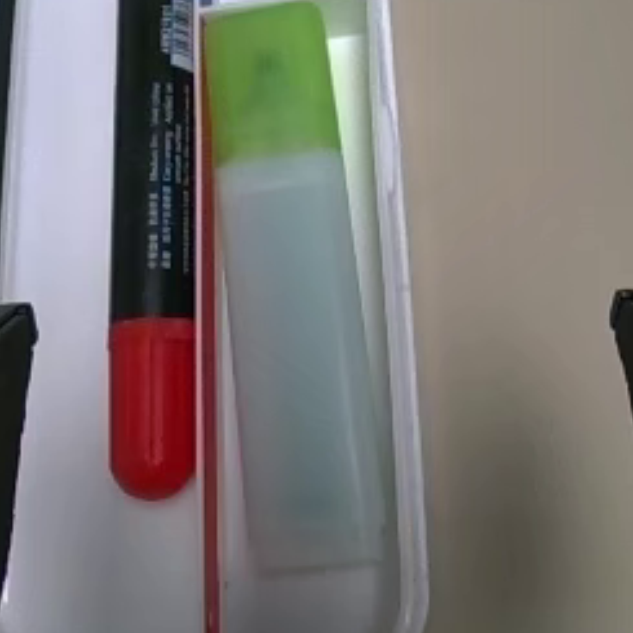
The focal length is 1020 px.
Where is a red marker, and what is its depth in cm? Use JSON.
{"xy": [156, 215], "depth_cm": 19.9}
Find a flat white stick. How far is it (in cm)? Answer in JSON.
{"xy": [298, 347], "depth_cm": 19.3}
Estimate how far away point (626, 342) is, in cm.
11.4
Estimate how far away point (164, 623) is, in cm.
18.4
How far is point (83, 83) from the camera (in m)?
0.224
